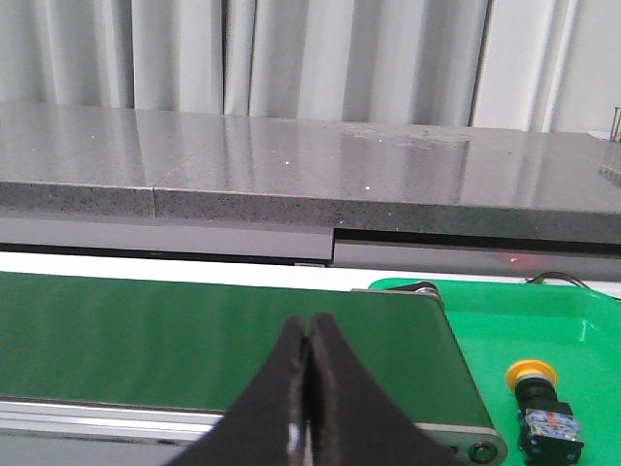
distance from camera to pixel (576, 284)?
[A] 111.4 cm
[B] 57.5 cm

[B] 57.5 cm

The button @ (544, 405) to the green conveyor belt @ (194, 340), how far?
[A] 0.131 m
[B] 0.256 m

[B] 0.256 m

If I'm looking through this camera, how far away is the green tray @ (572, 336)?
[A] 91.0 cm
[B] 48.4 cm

[B] 48.4 cm

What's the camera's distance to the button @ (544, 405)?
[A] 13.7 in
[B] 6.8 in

[A] 13.7 in

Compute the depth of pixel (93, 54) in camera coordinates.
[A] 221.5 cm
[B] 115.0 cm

[B] 115.0 cm

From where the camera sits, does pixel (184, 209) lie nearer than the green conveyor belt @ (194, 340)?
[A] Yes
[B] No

[B] No

